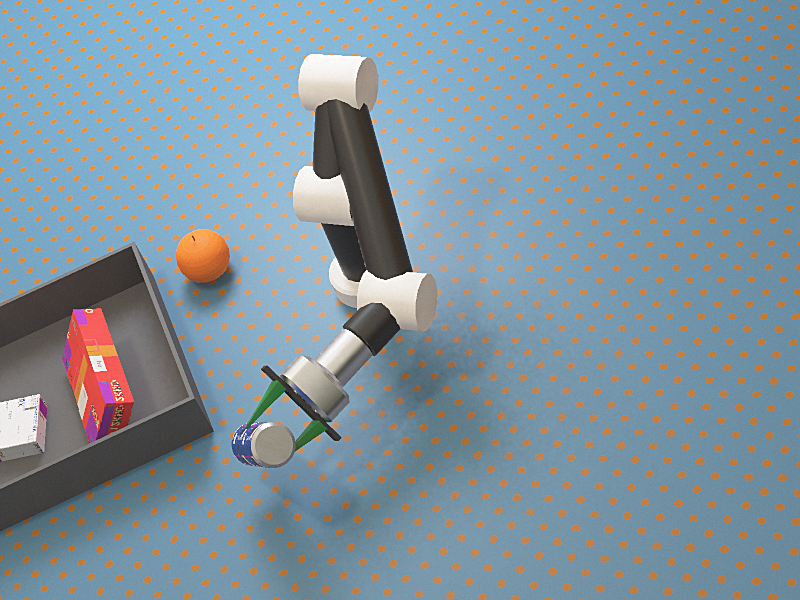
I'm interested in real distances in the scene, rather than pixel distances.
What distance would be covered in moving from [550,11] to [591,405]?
2.312ft

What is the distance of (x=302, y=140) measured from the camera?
2.653 m

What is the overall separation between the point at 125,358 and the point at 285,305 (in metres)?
0.226

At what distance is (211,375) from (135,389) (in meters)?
0.104

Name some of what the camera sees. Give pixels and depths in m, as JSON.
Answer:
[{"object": "box", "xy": [96, 375], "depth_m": 2.342}]

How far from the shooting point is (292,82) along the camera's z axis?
8.967 feet

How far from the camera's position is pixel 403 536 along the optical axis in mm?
2196

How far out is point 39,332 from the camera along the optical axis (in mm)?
2545

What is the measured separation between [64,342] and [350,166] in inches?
20.53

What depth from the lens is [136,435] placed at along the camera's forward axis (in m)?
2.319

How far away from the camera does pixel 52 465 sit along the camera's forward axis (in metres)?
2.302

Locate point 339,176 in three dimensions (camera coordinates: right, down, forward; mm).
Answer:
(-75, -153, 2292)

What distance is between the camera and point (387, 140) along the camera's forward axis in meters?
2.610

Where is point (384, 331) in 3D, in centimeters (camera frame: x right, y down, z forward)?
(-1.9, 3.8, 223.2)

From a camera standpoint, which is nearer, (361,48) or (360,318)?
(360,318)

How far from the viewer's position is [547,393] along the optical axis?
227.2 centimetres
